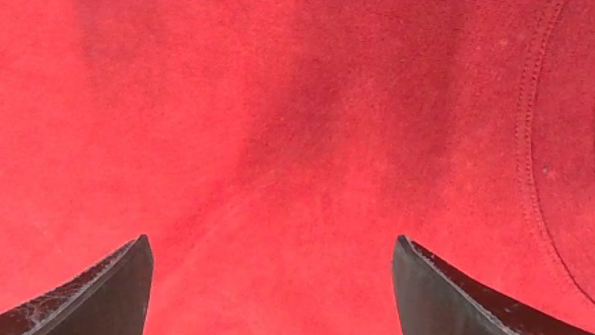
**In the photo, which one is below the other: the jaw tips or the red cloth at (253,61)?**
the jaw tips

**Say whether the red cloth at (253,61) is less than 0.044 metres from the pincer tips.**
nope

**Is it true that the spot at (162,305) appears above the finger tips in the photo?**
nope

